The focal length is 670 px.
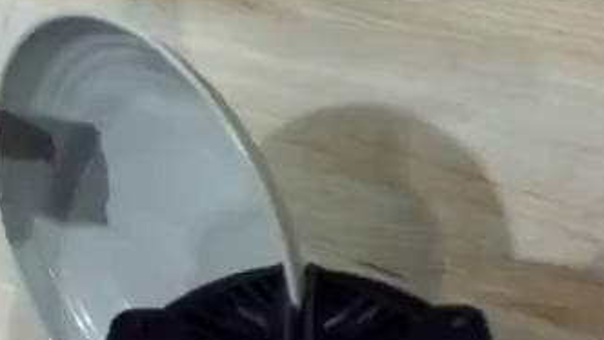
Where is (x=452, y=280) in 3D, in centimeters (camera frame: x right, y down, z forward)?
(8.2, 6.1, 36.2)

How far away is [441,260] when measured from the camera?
0.367 meters

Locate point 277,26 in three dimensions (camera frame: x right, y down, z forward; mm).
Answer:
(-16, -92, 436)

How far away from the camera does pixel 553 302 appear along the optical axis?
0.339 m

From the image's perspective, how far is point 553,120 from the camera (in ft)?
1.165

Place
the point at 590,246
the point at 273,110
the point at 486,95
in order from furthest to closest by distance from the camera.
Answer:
the point at 273,110 > the point at 486,95 > the point at 590,246

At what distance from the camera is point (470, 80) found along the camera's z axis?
1.239 ft

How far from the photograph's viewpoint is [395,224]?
38.1 cm

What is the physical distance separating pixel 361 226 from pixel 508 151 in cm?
9.2

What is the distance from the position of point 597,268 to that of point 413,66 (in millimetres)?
150

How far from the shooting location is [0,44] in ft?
1.785

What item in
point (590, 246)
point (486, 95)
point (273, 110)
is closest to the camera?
point (590, 246)

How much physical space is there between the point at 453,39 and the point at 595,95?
0.272 ft

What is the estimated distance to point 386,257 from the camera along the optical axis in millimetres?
380

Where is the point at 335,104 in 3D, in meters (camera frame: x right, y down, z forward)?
(0.020, -0.040, 0.410)

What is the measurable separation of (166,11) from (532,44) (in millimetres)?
250

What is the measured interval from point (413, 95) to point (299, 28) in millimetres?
90

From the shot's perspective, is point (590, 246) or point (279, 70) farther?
point (279, 70)

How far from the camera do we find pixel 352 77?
408 mm

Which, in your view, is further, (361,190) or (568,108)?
(361,190)

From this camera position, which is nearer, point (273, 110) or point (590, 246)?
point (590, 246)

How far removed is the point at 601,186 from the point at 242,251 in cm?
21.7

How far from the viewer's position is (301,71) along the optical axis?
424 millimetres
